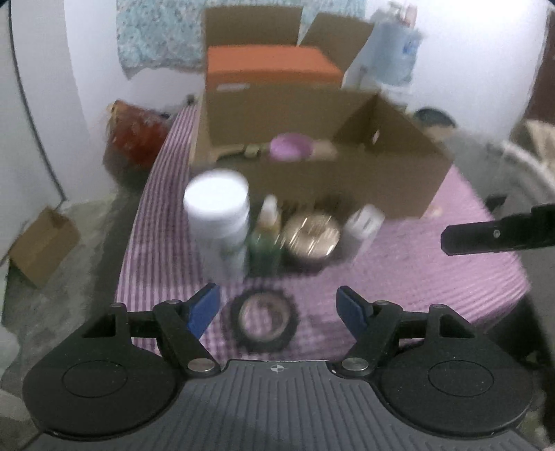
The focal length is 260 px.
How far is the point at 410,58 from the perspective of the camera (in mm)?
1102

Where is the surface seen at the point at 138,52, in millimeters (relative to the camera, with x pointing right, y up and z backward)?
(-751, 947, -1017)

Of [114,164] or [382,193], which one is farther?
[114,164]

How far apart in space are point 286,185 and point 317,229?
6.2cm

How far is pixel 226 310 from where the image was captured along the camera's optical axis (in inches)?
9.96

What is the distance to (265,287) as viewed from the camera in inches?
10.78

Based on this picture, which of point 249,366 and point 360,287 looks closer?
point 249,366

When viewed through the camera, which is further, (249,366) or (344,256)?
(344,256)

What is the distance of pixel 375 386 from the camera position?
53mm

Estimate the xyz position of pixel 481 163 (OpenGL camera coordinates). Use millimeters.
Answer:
(1594, 508, -1527)

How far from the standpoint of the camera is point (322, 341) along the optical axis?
239 millimetres

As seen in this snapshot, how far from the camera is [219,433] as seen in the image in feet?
0.130

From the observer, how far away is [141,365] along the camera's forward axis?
5.6cm

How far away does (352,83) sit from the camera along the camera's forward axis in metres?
1.435

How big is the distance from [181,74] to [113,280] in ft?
3.701

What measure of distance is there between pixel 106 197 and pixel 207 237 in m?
1.095

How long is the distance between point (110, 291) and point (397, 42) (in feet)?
5.812
